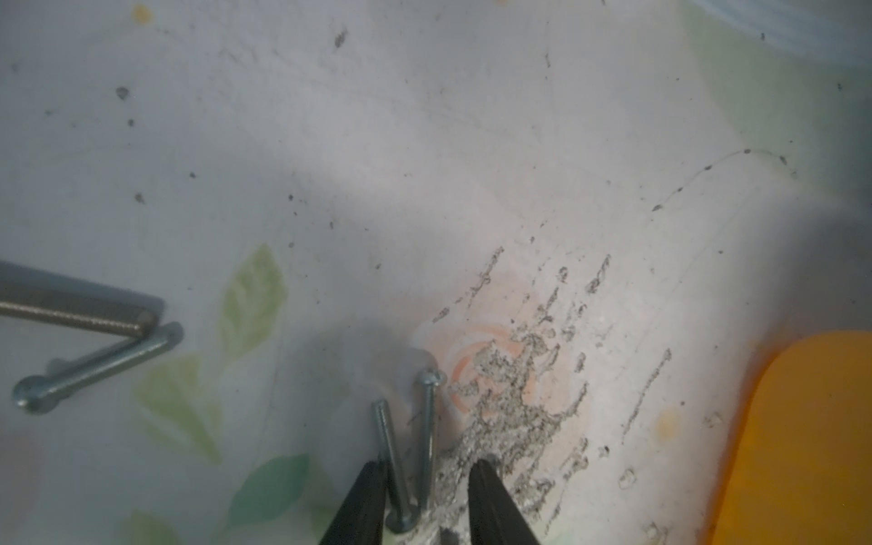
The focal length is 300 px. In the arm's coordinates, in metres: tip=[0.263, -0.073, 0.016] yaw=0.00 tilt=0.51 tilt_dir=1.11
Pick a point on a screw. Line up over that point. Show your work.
Screw: pixel (431, 379)
Going straight down, the gripper lands at: (421, 453)
Error right in the picture ≈ 0.004 m
Error up in the picture ≈ 0.023 m
Picture right, in the arm's axes = (cos(yaw), sin(yaw)) = (cos(0.00), sin(0.00)) = (1.000, 0.000)
Picture up, in the arm's axes = (-sin(yaw), cos(yaw)) = (0.000, 1.000)
Move = error right × picture right + error up × picture up = 0.004 × (1.000, 0.000) + 0.023 × (0.000, 1.000) = (0.004, 0.023) m
Target = tip + move = (0.263, -0.073) + (0.004, 0.023) = (0.267, -0.050) m
Distance to move = √(0.004² + 0.023²) = 0.023 m
Lined up before the move (within 0.02 m)? 0.023 ≥ 0.02, so no
